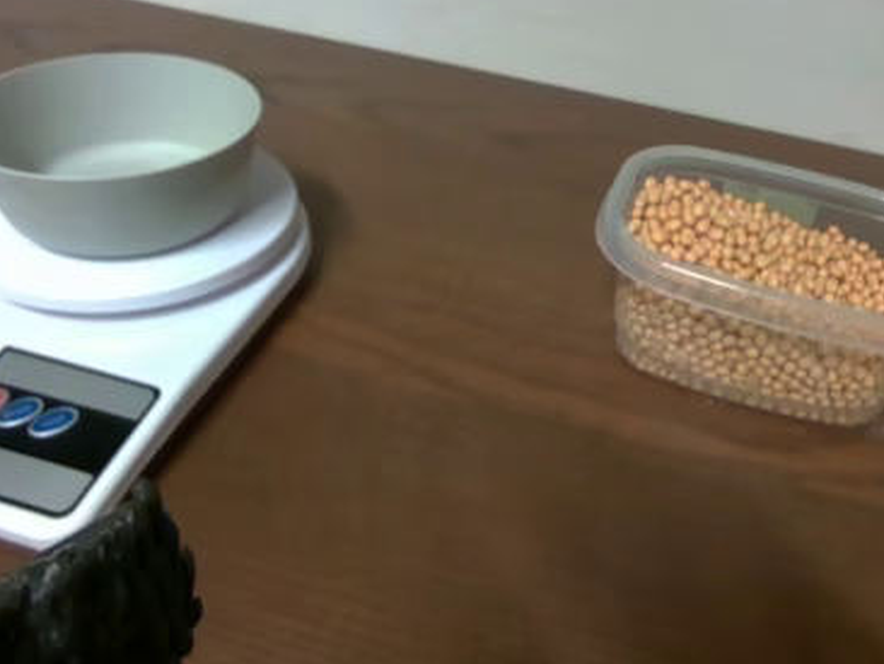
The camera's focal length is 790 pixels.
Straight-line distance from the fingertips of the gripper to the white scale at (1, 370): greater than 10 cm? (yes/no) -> Yes.
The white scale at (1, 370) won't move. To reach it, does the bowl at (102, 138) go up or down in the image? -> down
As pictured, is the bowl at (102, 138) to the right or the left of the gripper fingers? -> left
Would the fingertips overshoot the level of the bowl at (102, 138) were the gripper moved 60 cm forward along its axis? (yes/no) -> Yes.
